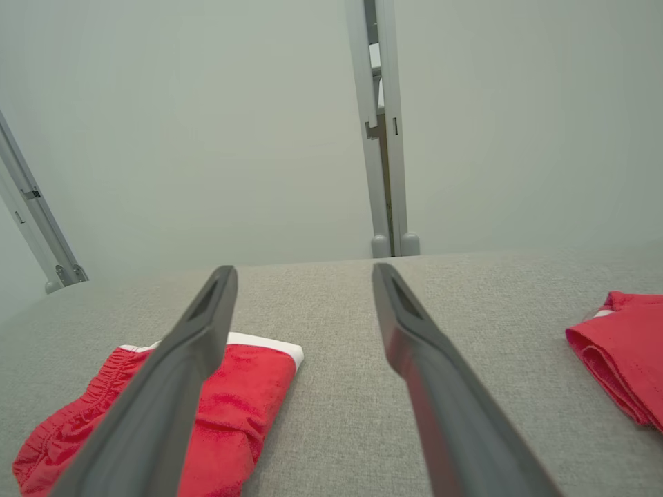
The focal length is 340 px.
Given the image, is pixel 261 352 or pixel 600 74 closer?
pixel 261 352

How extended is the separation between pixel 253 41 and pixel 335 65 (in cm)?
18.0

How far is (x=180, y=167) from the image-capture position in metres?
0.832

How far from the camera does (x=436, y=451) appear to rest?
0.066 m

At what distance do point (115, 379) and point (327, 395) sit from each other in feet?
0.557

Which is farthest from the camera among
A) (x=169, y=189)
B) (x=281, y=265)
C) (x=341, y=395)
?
(x=169, y=189)

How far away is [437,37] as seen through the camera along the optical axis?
642 mm

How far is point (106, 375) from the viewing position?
0.838ft

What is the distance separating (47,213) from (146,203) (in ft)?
1.191

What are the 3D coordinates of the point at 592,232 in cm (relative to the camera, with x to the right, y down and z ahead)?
(53.6, -3.3, 75.3)

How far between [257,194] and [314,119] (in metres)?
0.228

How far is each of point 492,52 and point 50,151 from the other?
1098mm

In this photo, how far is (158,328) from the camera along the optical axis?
37.8cm

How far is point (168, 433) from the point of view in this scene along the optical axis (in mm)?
60

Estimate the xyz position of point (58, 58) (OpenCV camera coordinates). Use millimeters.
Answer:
(-666, -468, 742)

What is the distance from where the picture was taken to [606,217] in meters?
0.735

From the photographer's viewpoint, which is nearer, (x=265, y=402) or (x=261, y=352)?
(x=265, y=402)

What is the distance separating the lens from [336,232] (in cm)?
85.5

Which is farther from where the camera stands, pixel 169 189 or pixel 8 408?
pixel 169 189

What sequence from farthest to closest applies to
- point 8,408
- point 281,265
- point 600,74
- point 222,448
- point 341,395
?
point 600,74 > point 281,265 > point 8,408 > point 341,395 > point 222,448

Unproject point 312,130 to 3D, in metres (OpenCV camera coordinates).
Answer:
(-0.043, -0.260, 0.753)

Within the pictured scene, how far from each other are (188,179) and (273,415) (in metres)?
0.753

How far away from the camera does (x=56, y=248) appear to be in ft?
3.167
